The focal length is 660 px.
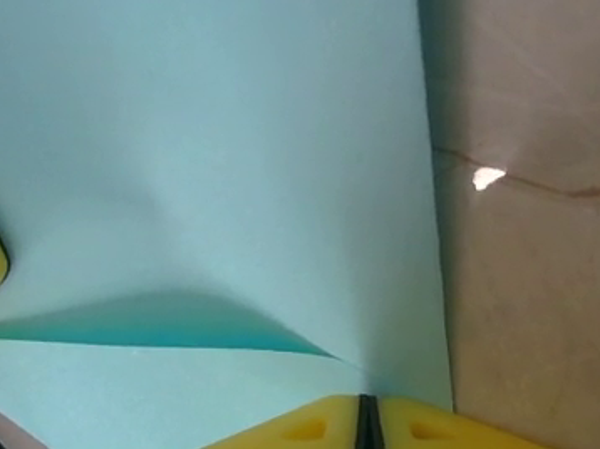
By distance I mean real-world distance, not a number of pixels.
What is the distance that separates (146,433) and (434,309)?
0.064 m

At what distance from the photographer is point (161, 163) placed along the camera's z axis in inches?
3.58

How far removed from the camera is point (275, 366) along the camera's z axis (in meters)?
0.096

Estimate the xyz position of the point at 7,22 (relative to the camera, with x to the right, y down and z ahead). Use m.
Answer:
(-0.040, -0.028, 0.093)

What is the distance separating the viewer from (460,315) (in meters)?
0.074

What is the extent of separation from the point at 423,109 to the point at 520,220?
1.4 cm

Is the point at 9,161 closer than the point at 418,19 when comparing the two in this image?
No

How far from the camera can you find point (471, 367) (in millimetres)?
77

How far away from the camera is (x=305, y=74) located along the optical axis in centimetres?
7.1

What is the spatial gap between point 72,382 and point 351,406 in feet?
0.190

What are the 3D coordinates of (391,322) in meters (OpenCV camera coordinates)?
(0.011, 0.012, 0.081)

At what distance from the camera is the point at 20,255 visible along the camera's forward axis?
0.364ft

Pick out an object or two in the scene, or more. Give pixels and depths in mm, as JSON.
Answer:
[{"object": "sheet", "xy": [153, 61], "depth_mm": 84}]

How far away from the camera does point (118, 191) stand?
0.097m

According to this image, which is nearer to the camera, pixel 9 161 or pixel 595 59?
pixel 595 59

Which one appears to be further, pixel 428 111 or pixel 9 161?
pixel 9 161

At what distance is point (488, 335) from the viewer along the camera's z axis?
73 millimetres
